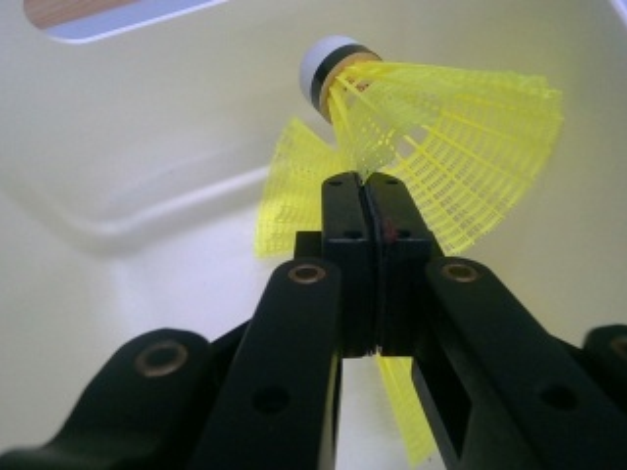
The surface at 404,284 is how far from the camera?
0.087 m

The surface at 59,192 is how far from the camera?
0.202 m

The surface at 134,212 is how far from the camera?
0.226 m

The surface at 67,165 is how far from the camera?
0.197 m

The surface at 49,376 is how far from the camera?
0.184 m

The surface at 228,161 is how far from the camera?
0.231 m

